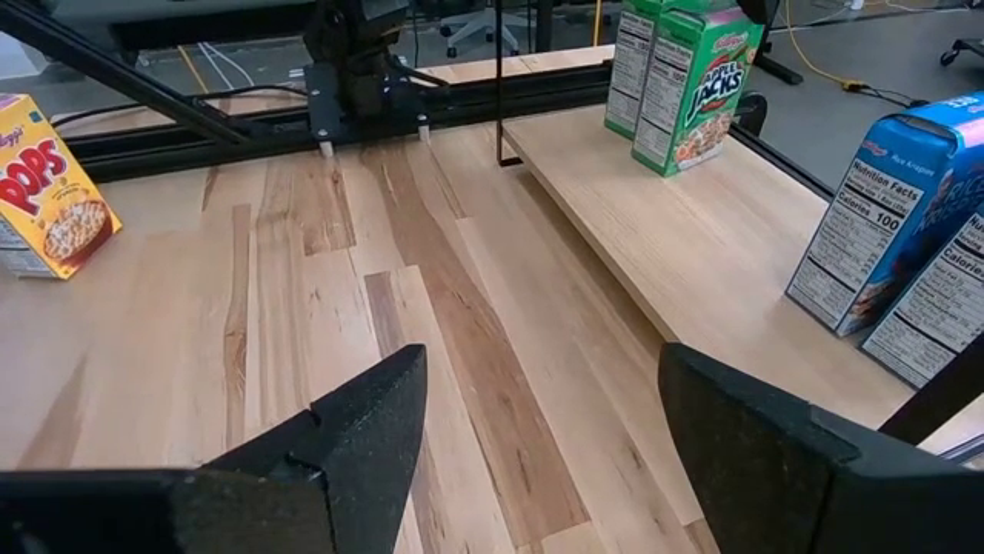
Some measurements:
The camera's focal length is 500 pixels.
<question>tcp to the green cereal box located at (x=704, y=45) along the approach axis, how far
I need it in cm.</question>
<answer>Around 28.8 centimetres forward.</answer>
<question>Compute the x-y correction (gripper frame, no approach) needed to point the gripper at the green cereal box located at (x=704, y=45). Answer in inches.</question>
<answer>It's 5.1 inches to the right and 3.3 inches up.</answer>
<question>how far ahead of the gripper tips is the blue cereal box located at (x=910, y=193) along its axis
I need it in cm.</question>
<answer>About 13.8 centimetres.</answer>
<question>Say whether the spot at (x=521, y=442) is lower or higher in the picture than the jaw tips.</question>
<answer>In the picture, the spot at (x=521, y=442) appears lower than the jaw tips.</answer>
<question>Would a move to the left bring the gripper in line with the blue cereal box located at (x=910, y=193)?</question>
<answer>Nope</answer>
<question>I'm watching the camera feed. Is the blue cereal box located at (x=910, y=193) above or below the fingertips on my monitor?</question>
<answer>The blue cereal box located at (x=910, y=193) appears above the fingertips in the 2D image.</answer>
